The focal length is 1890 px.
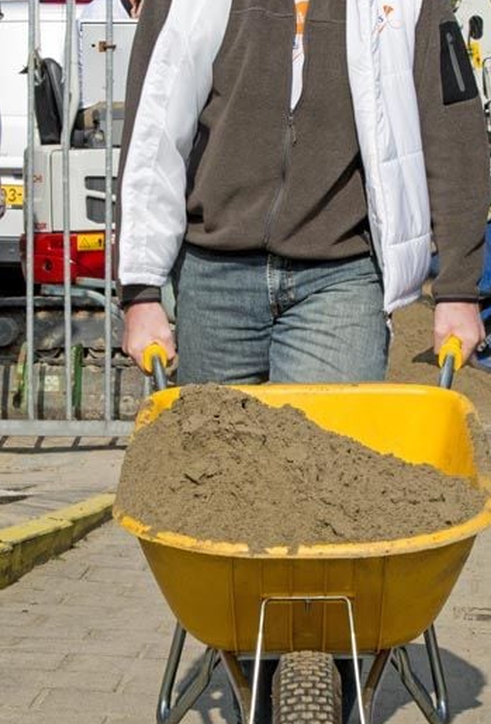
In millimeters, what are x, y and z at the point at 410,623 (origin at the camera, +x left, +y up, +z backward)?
(-315, -500, -3635)

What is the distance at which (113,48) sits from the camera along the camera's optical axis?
28.4ft

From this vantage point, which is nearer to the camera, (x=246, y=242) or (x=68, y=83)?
(x=246, y=242)

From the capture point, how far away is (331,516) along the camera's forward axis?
347cm

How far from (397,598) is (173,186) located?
1.11 metres

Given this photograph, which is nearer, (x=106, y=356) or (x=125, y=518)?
(x=125, y=518)

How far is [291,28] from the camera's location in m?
4.10

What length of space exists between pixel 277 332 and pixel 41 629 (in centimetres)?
207

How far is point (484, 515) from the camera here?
3.48m

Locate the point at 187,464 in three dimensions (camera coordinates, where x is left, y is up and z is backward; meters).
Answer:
(0.11, -0.20, -3.63)

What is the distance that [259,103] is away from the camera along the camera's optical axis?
13.4ft

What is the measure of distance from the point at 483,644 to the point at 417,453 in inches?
77.7

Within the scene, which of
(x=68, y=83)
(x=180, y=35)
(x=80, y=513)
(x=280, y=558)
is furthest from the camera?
(x=68, y=83)

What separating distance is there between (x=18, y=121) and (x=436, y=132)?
9.49 meters

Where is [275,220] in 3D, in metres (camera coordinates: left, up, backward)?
(-0.06, 0.31, -4.10)

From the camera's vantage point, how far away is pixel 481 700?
205 inches

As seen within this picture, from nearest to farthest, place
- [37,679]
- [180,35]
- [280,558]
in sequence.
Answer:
[280,558]
[180,35]
[37,679]

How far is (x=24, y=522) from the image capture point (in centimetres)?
715

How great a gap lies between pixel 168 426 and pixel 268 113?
78 centimetres

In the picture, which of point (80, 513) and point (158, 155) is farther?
point (80, 513)

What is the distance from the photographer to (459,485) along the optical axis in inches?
143

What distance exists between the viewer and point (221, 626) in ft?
11.8

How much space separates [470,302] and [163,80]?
0.84 m
